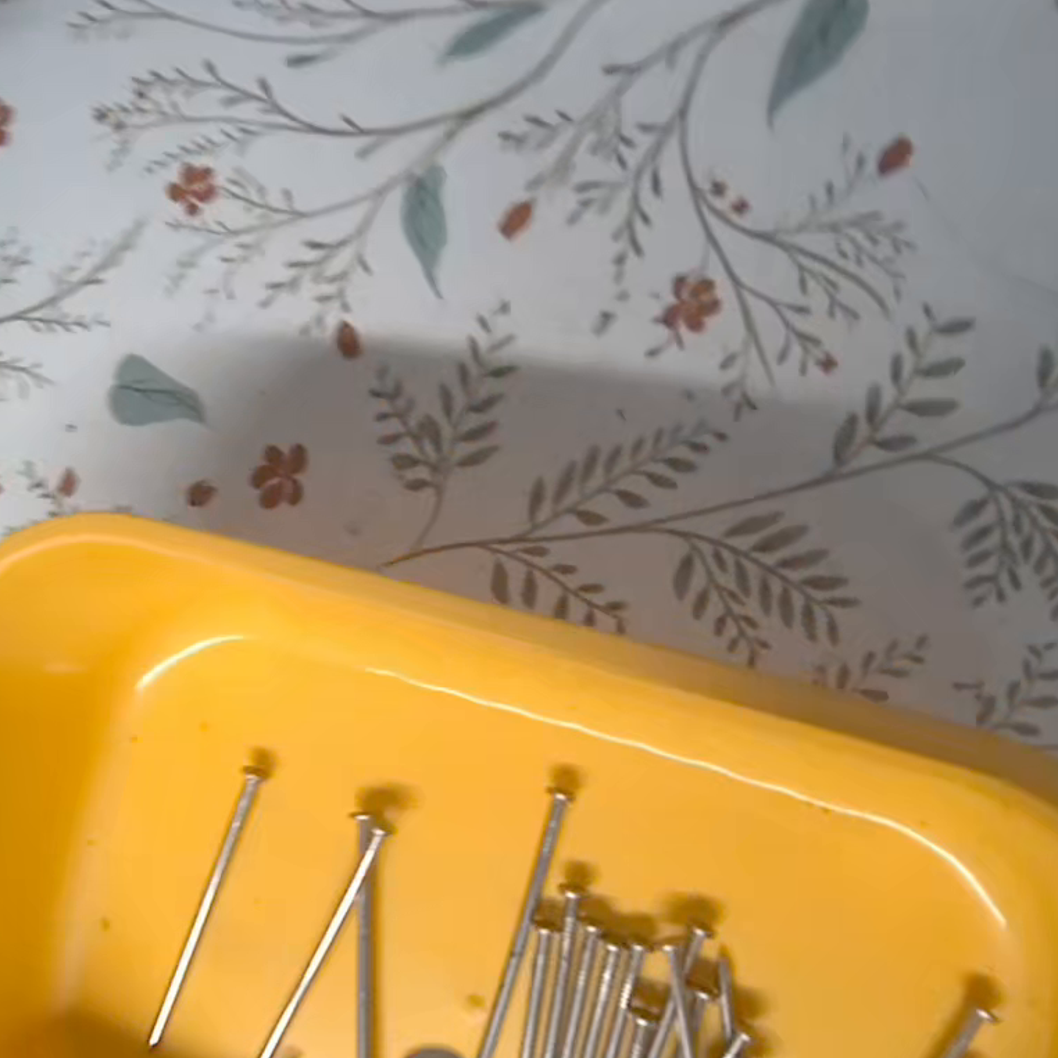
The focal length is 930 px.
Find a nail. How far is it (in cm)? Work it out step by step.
Position in the image: (214, 876)
Endpoints: (148, 1047), (257, 768)
Span in the image = √((257 − 148)² + (1047 − 768)²) = 300 px
Physical span ≈ 7.4 cm
Distance = focal length × physical span / span in the image = 930 × 7.4 / 300 = 22.9 cm
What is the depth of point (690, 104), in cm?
22.7
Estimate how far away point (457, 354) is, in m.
0.239
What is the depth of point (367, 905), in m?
0.227
